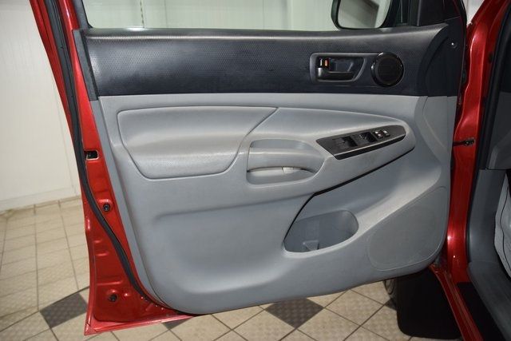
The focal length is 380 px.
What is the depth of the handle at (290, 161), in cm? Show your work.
Edges: (247, 158), (323, 160)
Physical size ≈ 19.0 cm
Apparent size = √((323 − 247)² + (160 − 158)²) = 76 px
Depth = focal length × physical size / apparent size = 380 × 19.0 / 76 = 95.0 cm
